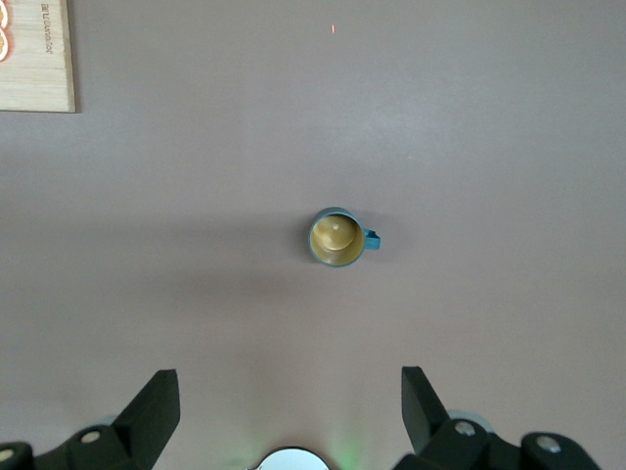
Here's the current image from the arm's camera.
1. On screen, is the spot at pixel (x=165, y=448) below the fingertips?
Yes.
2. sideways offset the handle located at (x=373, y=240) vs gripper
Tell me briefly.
From here, 4.0 inches to the right.
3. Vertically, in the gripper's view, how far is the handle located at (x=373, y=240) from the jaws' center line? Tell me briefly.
0.2 inches up in the tool frame.
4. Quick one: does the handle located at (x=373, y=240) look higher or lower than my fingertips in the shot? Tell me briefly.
In the shot, the handle located at (x=373, y=240) appears higher than the fingertips.
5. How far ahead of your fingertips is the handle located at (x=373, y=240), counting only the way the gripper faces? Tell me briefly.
It's 16.5 inches.
